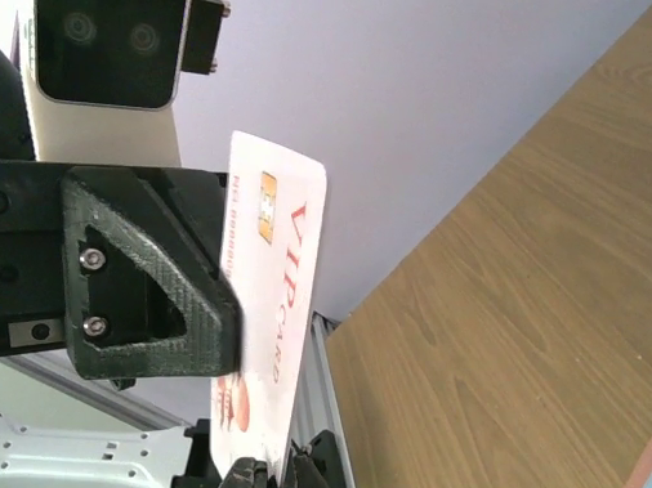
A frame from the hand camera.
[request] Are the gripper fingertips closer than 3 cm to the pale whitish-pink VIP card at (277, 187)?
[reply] Nope.
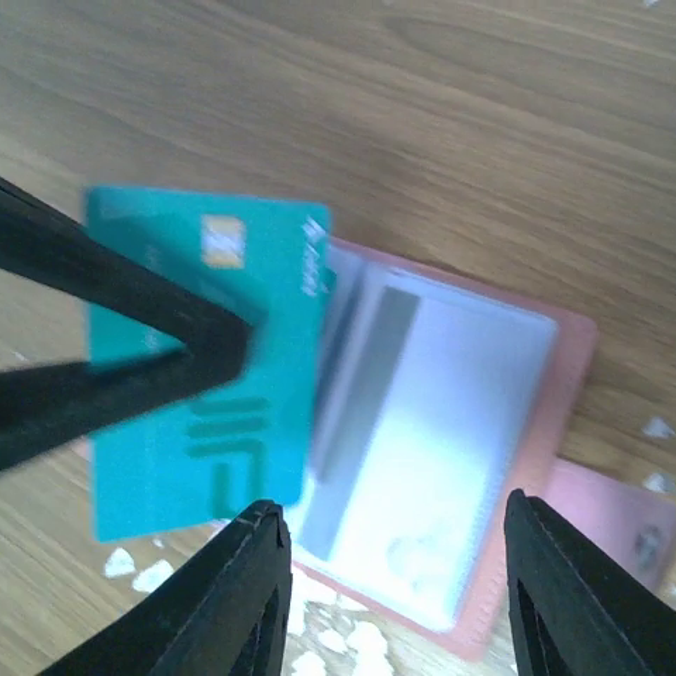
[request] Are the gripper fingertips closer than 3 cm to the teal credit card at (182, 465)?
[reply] Nope.
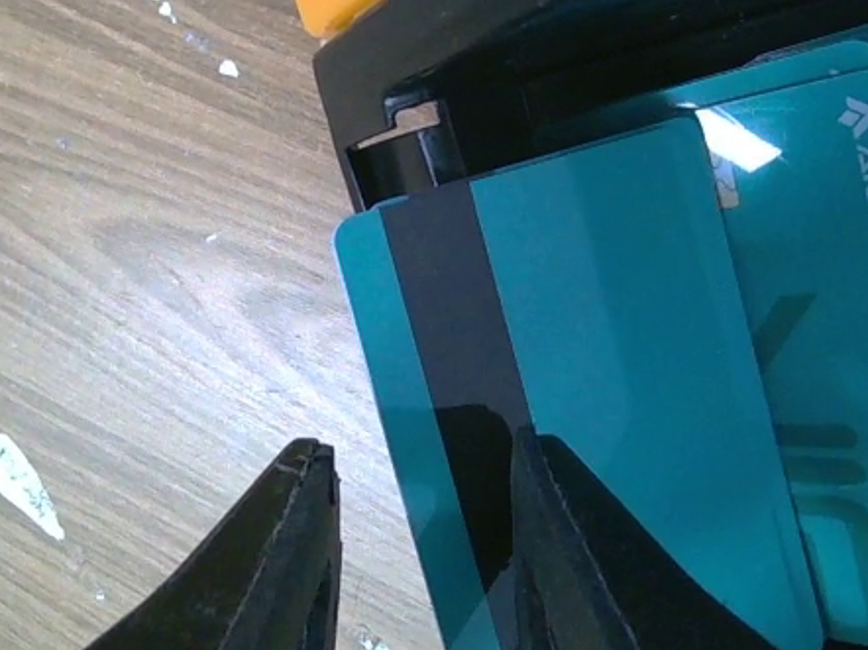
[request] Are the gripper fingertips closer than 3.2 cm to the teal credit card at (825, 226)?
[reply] Nope.
